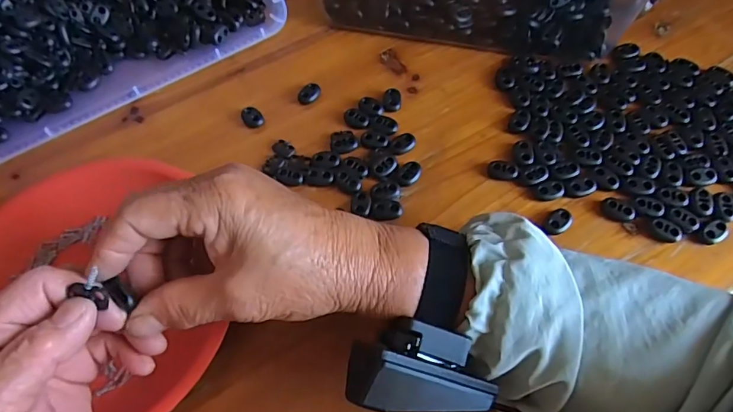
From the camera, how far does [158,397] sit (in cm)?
26.6

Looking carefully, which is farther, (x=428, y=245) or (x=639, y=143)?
(x=639, y=143)

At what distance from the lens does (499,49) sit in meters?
0.408

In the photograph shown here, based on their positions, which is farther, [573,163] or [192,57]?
[192,57]

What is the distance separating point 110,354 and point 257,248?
4.62 inches

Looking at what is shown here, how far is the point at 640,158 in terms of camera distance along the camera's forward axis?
0.347 metres

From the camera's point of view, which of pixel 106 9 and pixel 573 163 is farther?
pixel 106 9

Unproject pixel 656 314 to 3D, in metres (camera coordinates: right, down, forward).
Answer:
(0.140, 0.052, 0.226)

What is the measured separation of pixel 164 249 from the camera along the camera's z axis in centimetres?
24.4

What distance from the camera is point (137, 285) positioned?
23.3 centimetres

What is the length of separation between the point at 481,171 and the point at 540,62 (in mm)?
119

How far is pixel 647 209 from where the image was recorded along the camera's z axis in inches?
12.95

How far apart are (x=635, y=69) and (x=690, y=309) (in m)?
0.236

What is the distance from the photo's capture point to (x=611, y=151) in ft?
1.150

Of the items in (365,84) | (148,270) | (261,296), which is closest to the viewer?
(261,296)

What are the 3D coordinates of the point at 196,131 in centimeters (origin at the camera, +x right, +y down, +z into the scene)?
(-14.2, -6.2, 39.3)

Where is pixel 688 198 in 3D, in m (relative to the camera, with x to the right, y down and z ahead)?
(0.227, -0.006, 0.331)

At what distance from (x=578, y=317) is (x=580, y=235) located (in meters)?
0.123

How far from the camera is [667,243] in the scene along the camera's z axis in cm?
32.1

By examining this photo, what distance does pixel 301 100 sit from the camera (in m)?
0.395

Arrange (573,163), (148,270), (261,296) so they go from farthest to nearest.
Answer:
(573,163), (148,270), (261,296)

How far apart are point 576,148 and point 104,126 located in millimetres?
382

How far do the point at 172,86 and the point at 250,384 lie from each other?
0.268 m
